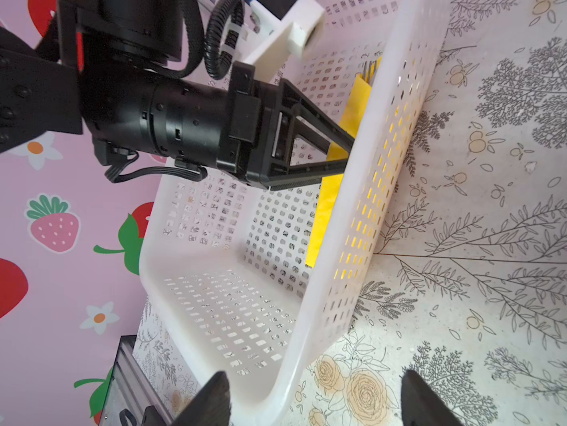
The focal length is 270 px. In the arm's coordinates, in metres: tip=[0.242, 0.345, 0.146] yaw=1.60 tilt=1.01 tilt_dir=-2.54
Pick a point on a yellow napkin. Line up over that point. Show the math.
Yellow napkin: pixel (360, 91)
Spot straight below the gripper: (434, 358)
Offset right in the picture ≈ -0.024 m
Offset up in the picture ≈ 0.214 m
Picture right, in the arm's axes = (cos(yaw), sin(yaw)) = (cos(1.60), sin(1.60)) = (-0.029, 1.000)
Picture up, in the arm's axes = (-sin(yaw), cos(yaw)) = (-1.000, -0.029)
Move = offset right × picture right + offset up × picture up = -0.024 × (-0.029, 1.000) + 0.214 × (-1.000, -0.029) = (-0.213, -0.030) m
Target = tip + move = (0.242, 0.345) + (-0.213, -0.030) = (0.029, 0.315) m
Distance to move = √((-0.213)² + (-0.030)²) = 0.215 m
Already lined up (within 0.02 m)? 0.215 ≥ 0.02, so no
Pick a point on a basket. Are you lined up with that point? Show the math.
Basket: pixel (254, 312)
Spot straight below the gripper: (434, 358)
Offset right in the picture ≈ -0.150 m
Offset up in the picture ≈ 0.034 m
Picture right, in the arm's axes = (cos(yaw), sin(yaw)) = (cos(1.60), sin(1.60)) = (-0.029, 1.000)
Picture up, in the arm's axes = (-sin(yaw), cos(yaw)) = (-1.000, -0.029)
Move = offset right × picture right + offset up × picture up = -0.150 × (-0.029, 1.000) + 0.034 × (-1.000, -0.029) = (-0.030, -0.151) m
Target = tip + move = (0.242, 0.345) + (-0.030, -0.151) = (0.212, 0.194) m
Distance to move = √((-0.030)² + (-0.151)²) = 0.154 m
Lined up (within 0.02 m)? 0.154 ≥ 0.02, so no
